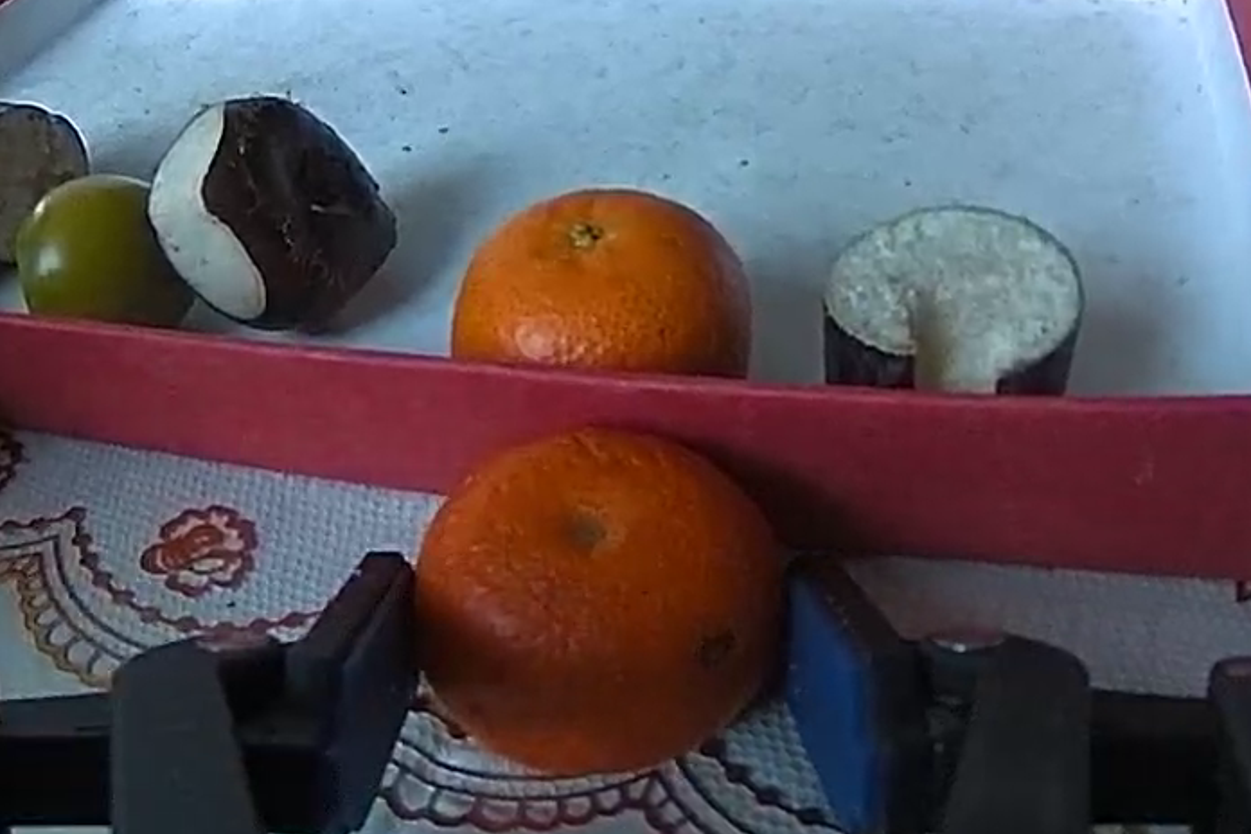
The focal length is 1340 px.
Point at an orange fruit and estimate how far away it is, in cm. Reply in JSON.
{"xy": [595, 597], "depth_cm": 14.4}
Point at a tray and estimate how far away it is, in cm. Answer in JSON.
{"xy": [804, 45], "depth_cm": 29.9}
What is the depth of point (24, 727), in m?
0.08
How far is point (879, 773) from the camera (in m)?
0.09
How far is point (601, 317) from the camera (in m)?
0.18
